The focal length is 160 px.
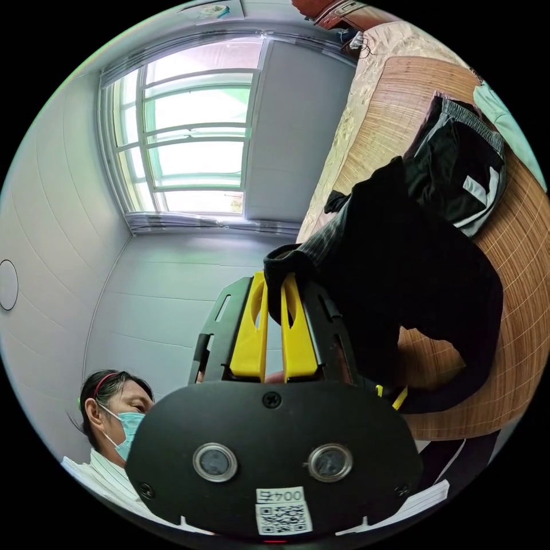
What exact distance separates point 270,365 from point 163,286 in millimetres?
1653

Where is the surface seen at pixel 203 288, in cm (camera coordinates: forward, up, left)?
(188.3, -11.5, 91.9)

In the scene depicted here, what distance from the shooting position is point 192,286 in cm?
187.1

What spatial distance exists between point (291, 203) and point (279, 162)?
0.59 metres

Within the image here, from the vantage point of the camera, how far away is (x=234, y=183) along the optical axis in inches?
75.66

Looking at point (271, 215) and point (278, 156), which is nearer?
point (278, 156)

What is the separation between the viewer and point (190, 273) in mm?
1964

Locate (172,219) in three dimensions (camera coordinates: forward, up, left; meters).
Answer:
(2.037, 0.914, 1.577)

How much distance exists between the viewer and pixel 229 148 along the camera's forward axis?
1513 mm

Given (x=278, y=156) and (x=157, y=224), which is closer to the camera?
(x=278, y=156)

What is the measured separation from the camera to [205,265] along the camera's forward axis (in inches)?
81.38

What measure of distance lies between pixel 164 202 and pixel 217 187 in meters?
1.06

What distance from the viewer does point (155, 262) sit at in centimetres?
195.5

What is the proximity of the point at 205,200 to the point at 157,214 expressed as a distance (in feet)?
2.61

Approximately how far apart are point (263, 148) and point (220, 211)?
125.5cm

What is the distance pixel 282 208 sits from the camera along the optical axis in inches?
83.29

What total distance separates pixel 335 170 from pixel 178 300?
2069 mm

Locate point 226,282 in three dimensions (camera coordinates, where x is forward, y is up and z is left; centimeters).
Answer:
(197.2, -4.4, 63.2)

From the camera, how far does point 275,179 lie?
68.94 inches

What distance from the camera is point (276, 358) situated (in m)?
1.56
